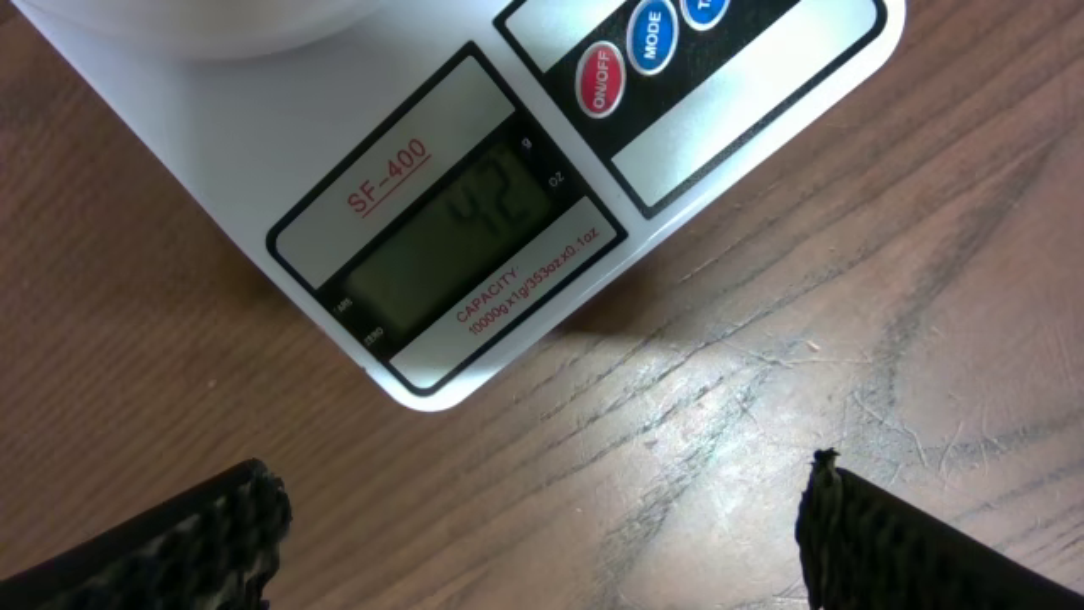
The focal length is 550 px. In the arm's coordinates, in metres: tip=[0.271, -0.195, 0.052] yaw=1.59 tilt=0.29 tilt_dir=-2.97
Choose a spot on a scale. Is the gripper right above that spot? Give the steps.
Scale: at (446, 161)
Going straight down, the gripper lands at: (553, 387)
Gap right in the image ≈ -0.025 m
Gap up in the image ≈ 0.060 m
Image right, in the arm's axes = (cos(yaw), sin(yaw)) = (cos(1.59), sin(1.59)) = (-0.019, 1.000)
Image up, in the arm's axes = (-sin(yaw), cos(yaw)) = (-1.000, -0.019)
Move = gap right × image right + gap up × image up = -0.025 × (-0.019, 1.000) + 0.060 × (-1.000, -0.019) = (-0.060, -0.026) m
Goal = tip + move = (0.271, -0.195) + (-0.060, -0.026) = (0.211, -0.221) m
Distance to move = √((-0.060)² + (-0.026)²) = 0.065 m
Lined up (within 0.02 m)? 0.065 ≥ 0.02, so no
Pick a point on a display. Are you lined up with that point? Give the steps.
Display: at (468, 227)
Going straight down, the gripper lands at: (553, 387)
Gap right in the image ≈ -0.020 m
Gap up in the image ≈ 0.045 m
Image right, in the arm's axes = (cos(yaw), sin(yaw)) = (cos(1.59), sin(1.59)) = (-0.019, 1.000)
Image up, in the arm's axes = (-sin(yaw), cos(yaw)) = (-1.000, -0.019)
Move = gap right × image right + gap up × image up = -0.020 × (-0.019, 1.000) + 0.045 × (-1.000, -0.019) = (-0.045, -0.021) m
Goal = tip + move = (0.271, -0.195) + (-0.045, -0.021) = (0.226, -0.216) m
Distance to move = √((-0.045)² + (-0.021)²) = 0.050 m
Lined up (within 0.02 m)? 0.050 ≥ 0.02, so no
